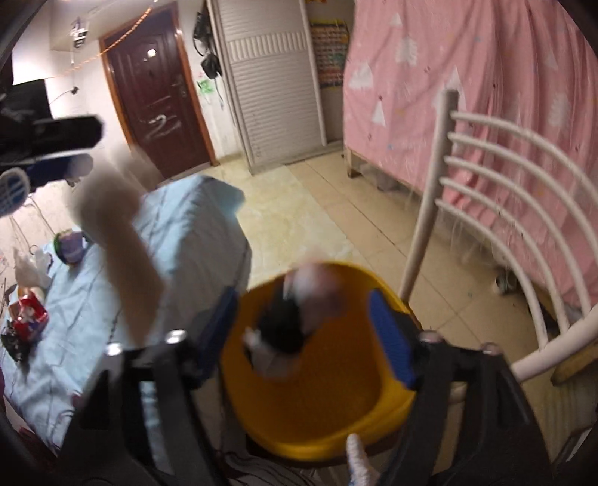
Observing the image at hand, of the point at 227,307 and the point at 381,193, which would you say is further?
the point at 381,193

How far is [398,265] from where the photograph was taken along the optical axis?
1.06m

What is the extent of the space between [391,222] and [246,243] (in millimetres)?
1073

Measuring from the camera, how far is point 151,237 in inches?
8.43

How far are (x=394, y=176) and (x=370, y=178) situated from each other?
1.312 feet

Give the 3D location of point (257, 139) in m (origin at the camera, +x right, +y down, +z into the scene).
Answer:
(-0.390, -0.833, 1.844)

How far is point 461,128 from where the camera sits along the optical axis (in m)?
0.72

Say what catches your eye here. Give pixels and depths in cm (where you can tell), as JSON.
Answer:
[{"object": "white bag", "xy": [30, 265]}, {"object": "yellow bin", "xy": [329, 404], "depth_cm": 31.1}, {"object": "red wrapper", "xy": [28, 312]}]

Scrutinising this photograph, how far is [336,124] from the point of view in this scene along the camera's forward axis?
205.0 cm

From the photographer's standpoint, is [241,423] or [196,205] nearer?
[241,423]

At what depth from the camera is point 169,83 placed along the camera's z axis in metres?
1.69

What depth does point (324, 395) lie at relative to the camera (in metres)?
0.33

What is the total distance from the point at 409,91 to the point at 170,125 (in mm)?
2265

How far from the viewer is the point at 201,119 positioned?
202.8cm

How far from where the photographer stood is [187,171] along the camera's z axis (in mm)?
2334

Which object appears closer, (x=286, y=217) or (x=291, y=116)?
(x=286, y=217)

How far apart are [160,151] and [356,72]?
6.975ft

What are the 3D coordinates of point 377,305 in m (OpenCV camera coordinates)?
(0.035, 0.033, 0.101)
